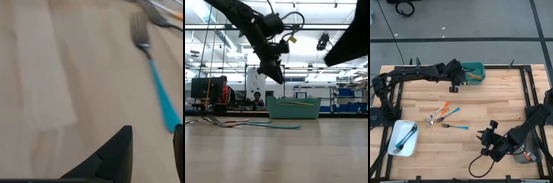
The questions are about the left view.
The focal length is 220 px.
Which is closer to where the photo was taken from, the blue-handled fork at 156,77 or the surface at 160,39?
the blue-handled fork at 156,77

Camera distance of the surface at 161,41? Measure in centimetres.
around 29.1 cm

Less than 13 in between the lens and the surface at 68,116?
yes

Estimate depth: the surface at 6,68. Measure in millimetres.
around 266 mm

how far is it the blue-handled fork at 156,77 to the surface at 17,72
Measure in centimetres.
around 15.7 cm

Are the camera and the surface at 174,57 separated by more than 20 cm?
yes

